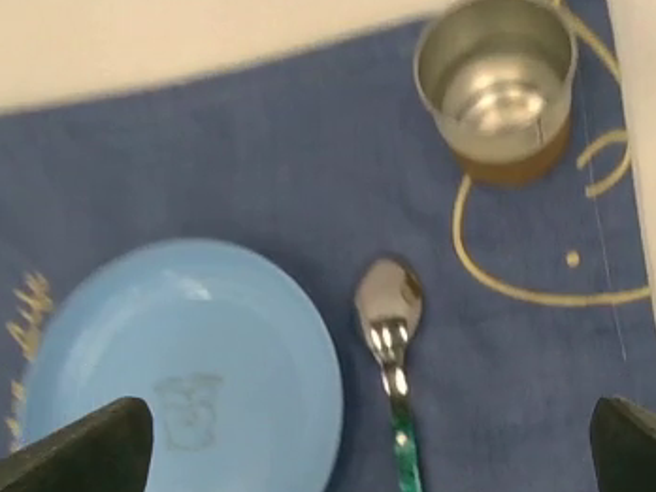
Can you tell how far the surface at (129, 296) is from the camera?
0.461m
Looking at this photo, what's the depth of the surface at (434, 370)?
0.395m
Does the surface at (647, 217) lie farther from the camera than the surface at (42, 95)?
no
Compare the depth of the surface at (108, 174) and the surface at (279, 336). Which is farther?
the surface at (108, 174)
What depth does the camera see the surface at (151, 487) at?
0.423m
Give the 3D distance separating the surface at (434, 370) and the surface at (279, 336).
0.092m
